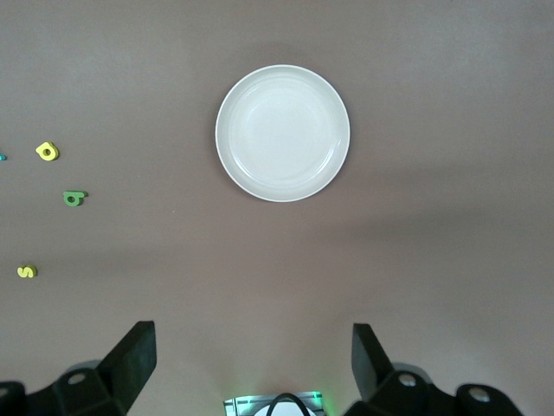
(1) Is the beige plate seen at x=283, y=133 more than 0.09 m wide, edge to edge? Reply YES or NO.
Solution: YES
